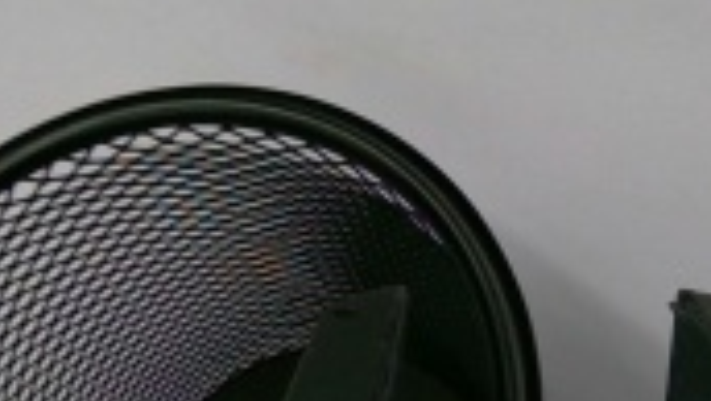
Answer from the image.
Q: depth of pixel [535, 254]
Answer in m. Leave out the unit.
A: 0.212
Q: How much distance separates the camera from pixel [502, 138], in m? Leave out the unit.
A: 0.229
Q: What's farther from the viewpoint: pixel [667, 146] or pixel [68, 10]?
A: pixel [68, 10]
Q: Let me know the depth of pixel [708, 68]. Answer in m. Leave out the unit.
A: 0.228
Q: is pixel [134, 43] closer than 0.12m to the camera
A: No.
Q: Estimate the distance from the camera to pixel [634, 43]. Answer in m. Leave out the unit.
A: 0.235
Q: Estimate the true distance between pixel [535, 254] and pixel [68, 10]. Answer in m. Leave out the unit.
A: 0.155
